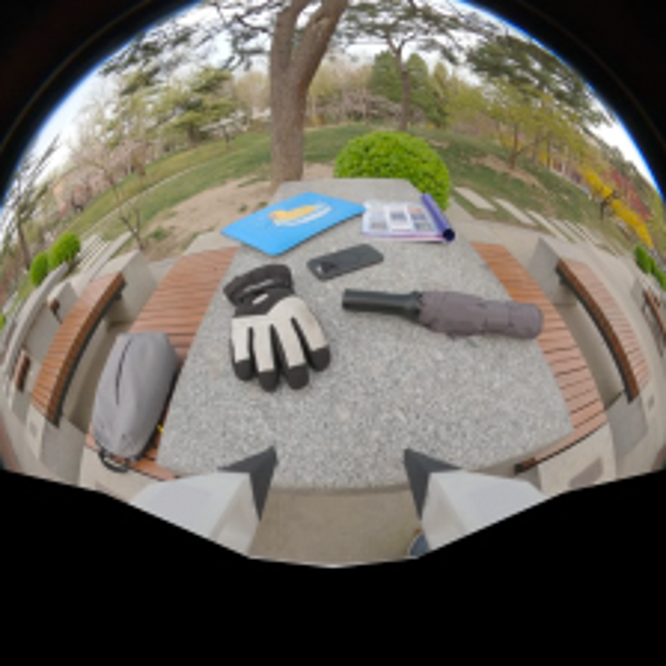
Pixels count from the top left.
The stone table at (373, 402) from the phone at (346, 263), distance (cm)? Number only.
30.1
Taking 20 centimetres as the threshold, is the phone at (346, 263) beyond it from the camera?
yes
Looking at this photo, is the folded grey umbrella at (447, 310) or the stone table at (373, 402) farther from where the picture was taken?
folded grey umbrella
How far does the camera sit from pixel (527, 361) (cm)? Number only.
32.5
